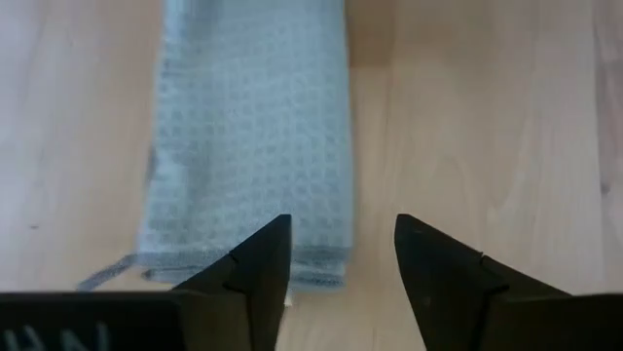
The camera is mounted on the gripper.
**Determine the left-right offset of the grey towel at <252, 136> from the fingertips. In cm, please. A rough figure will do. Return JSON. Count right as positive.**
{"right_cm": -4}

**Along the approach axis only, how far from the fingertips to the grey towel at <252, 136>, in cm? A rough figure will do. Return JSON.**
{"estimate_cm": 6}

